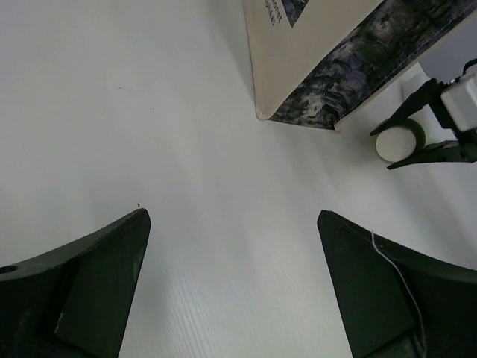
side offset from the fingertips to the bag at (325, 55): right: 96 mm
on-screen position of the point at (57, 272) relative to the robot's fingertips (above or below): below
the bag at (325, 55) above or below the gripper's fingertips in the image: above
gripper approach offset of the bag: 234 mm
